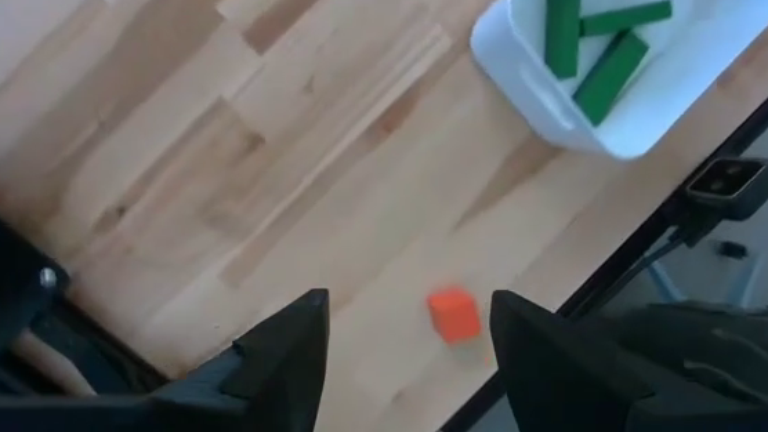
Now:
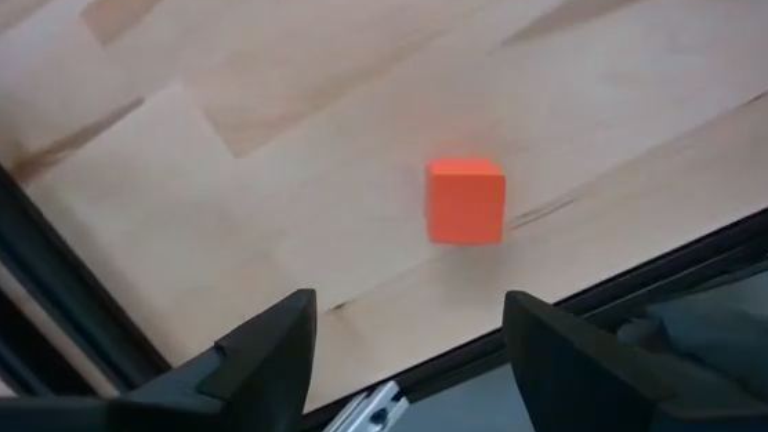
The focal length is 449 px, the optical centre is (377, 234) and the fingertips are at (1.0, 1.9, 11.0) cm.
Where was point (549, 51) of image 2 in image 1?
[474, 229]
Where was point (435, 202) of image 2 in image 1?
[443, 321]
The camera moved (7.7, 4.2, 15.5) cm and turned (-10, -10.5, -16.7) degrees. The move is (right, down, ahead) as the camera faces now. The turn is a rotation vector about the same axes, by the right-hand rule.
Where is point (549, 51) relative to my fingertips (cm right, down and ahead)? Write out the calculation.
Match in image 1: (474, 229)
Lens distortion: small
With the camera's turn undone = (474, 229) rotated by (10, 10.5, 16.7) degrees = (574, 191)
Disparity in y = 191 - 51 = 140 px
Pixels from centre = 191 - 234 = -43 px
Depth = (focal length × move down - pixels from centre × move ahead) / disparity = (449 × 4.2 - (-43) × 15.5) / 140 = (1885.8 - (-666.5)) / 140 = 2552.3 / 140 = 18.2 cm
Right of the camera = (x - centre x) × depth / focal length = (549 - 377) × 18.2 / 449 = 7.0 cm
Down from the camera = (y - centre y) × depth / focal length = (51 - 234) × 18.2 / 449 = -7.4 cm
Offset = (right, down, depth) - fingertips = (7.0, -7.4, 18.2) - (1.0, 1.9, 11.0) = (6.0, -9.3, 7.2) cm
Between the fingers? no
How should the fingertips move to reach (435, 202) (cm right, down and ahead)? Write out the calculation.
Match in image 1: (443, 321)
Lens distortion: small
With the camera's turn undone = (443, 321) rotated by (10, 10.5, 16.7) degrees = (509, 272)
Disparity in x = 509 - 435 = 74 px
Pixels from centre = 509 - 377 = 132 px
Depth = (focal length × move right - pixels from centre × move ahead) / disparity = (449 × 7.7 - 132 × 15.5) / 74 = (3457.3 - 2046) / 74 = 1411.3 / 74 = 19.1 cm
Right of the camera = (x - centre x) × depth / focal length = (435 - 377) × 19.1 / 449 = 2.5 cm
Down from the camera = (y - centre y) × depth / focal length = (202 - 234) × 19.1 / 449 = -1.4 cm
Offset = (right, down, depth) - fingertips = (2.5, -1.4, 19.1) - (1.0, 1.9, 11.0) = (1.5, -3.3, 8.1) cm
Between the fingers? no
